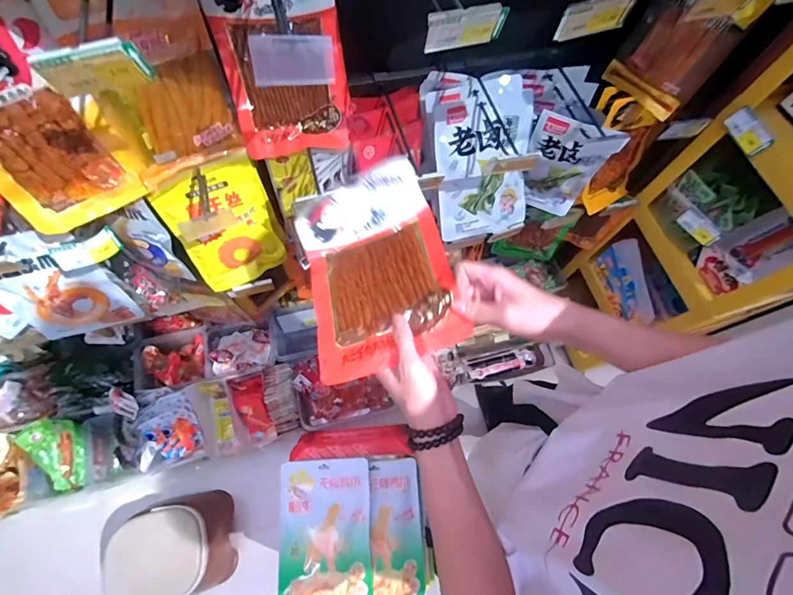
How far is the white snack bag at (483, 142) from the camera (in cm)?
83.1
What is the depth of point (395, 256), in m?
0.468
